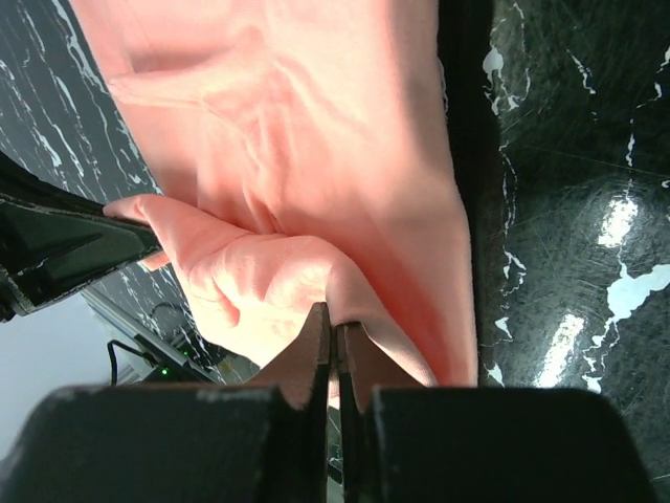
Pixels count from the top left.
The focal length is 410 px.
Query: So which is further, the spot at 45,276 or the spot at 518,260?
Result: the spot at 45,276
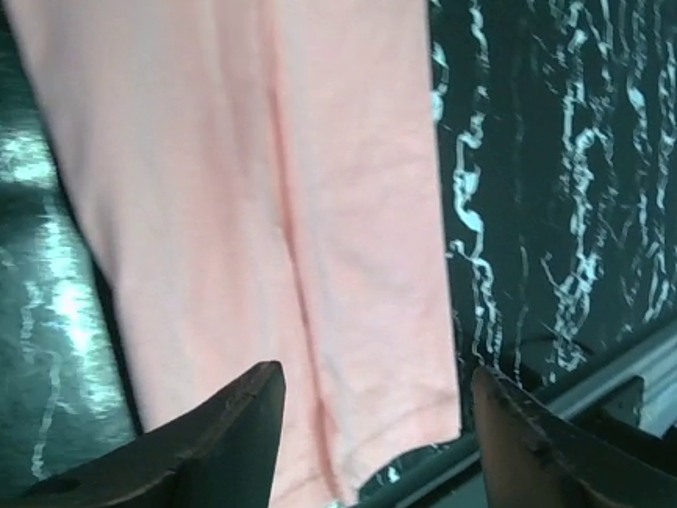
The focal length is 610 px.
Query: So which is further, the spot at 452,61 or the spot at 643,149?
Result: the spot at 643,149
